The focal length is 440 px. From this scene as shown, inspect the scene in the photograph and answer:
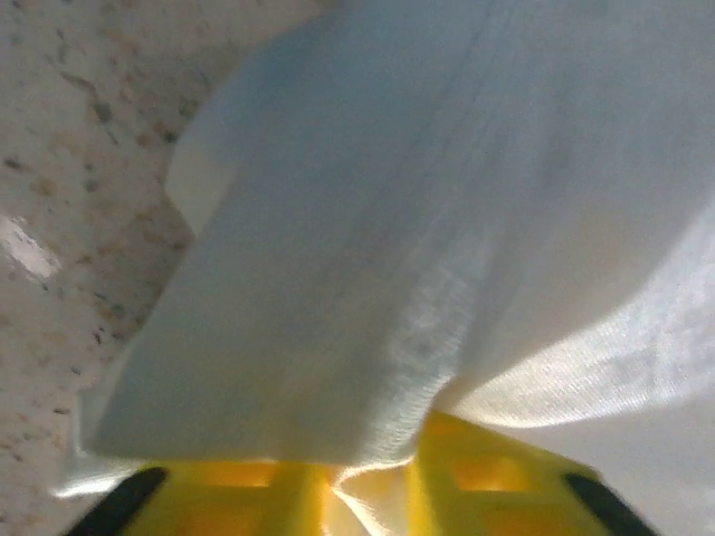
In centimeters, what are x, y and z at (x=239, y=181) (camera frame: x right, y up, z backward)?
(-2.0, 1.5, -7.4)

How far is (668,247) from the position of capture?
0.107 metres

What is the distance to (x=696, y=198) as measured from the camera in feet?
0.342

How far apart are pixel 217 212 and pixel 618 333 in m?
0.102

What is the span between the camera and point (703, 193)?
0.342 feet

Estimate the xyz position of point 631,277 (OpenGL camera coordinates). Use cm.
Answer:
(6.8, -0.3, -10.7)

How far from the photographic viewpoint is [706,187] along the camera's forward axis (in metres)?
0.104

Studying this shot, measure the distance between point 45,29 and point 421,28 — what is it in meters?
0.057

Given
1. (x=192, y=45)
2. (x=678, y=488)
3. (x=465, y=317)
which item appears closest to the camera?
(x=192, y=45)

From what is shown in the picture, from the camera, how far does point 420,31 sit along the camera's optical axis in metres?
0.074

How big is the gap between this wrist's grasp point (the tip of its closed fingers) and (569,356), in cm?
5.5

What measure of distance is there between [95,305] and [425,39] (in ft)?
0.240

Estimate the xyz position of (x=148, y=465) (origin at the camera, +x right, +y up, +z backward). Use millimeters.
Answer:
(-33, -31, -67)

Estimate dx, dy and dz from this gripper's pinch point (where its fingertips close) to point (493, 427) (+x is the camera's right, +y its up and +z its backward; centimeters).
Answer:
(3.2, -0.5, -1.4)

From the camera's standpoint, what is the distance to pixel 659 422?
0.414ft

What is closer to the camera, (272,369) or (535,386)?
(272,369)

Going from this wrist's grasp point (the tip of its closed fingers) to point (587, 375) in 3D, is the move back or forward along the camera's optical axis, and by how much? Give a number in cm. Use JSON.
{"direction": "forward", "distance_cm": 1.8}

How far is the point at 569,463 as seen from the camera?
0.067 m

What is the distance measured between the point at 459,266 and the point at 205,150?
0.054 m

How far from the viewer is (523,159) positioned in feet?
0.290

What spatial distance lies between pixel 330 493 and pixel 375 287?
43 mm

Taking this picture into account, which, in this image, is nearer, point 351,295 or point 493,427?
point 351,295

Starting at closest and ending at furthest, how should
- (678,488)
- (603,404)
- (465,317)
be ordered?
(465,317) < (603,404) < (678,488)

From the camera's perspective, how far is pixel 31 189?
0.067 meters

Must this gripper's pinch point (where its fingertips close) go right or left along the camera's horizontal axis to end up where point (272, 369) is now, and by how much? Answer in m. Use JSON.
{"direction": "left", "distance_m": 0.018}

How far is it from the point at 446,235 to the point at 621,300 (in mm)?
55

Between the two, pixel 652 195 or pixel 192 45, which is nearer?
pixel 192 45
